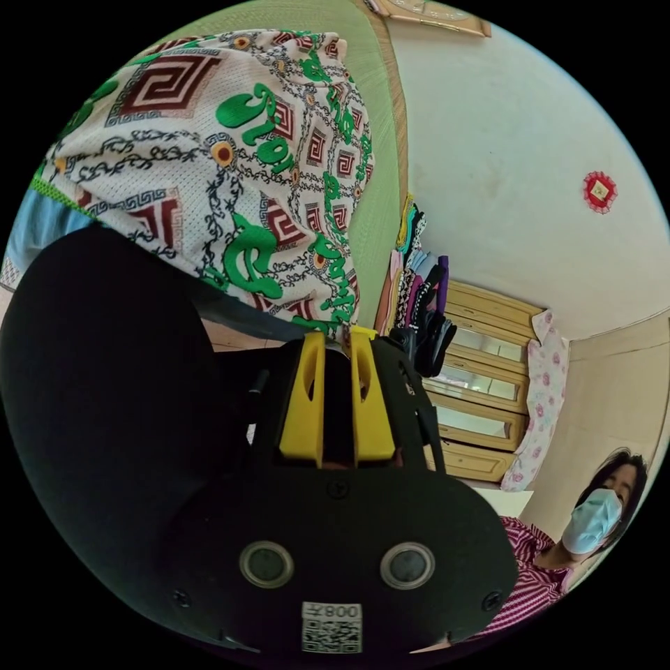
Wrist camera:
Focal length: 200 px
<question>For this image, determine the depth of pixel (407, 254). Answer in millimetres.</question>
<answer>1122mm</answer>
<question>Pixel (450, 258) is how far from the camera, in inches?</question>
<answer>63.4in</answer>
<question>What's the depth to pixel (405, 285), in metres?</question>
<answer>0.923m</answer>
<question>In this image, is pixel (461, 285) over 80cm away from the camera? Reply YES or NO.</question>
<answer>YES</answer>
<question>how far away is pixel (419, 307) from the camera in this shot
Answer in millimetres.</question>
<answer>892mm</answer>
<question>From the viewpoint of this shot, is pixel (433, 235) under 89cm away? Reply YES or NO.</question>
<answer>NO</answer>
